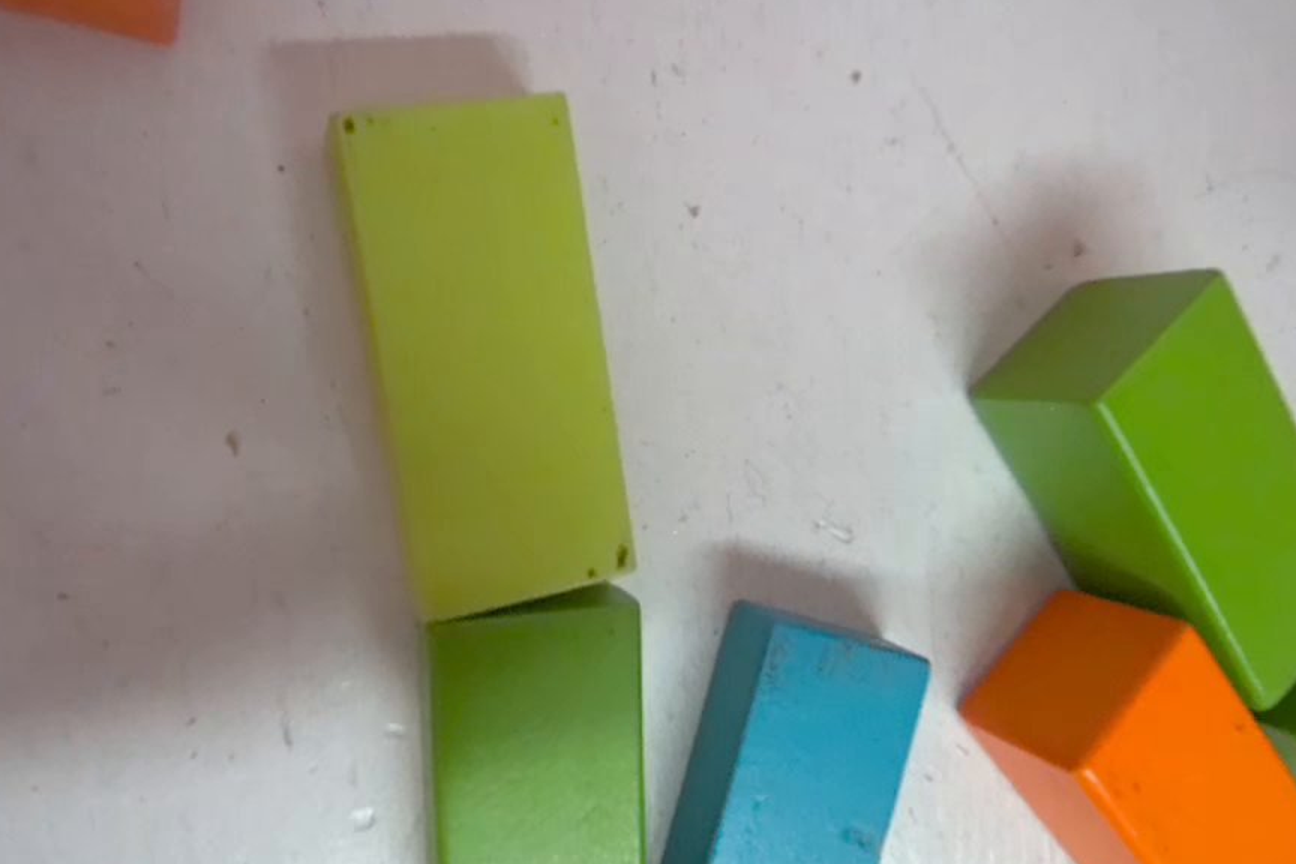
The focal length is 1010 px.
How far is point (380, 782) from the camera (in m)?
0.145
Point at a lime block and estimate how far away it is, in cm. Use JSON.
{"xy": [483, 354], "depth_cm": 12.9}
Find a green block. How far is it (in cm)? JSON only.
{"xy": [540, 830], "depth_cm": 13.9}
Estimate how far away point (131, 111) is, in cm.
12.6
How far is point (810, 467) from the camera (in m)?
0.162
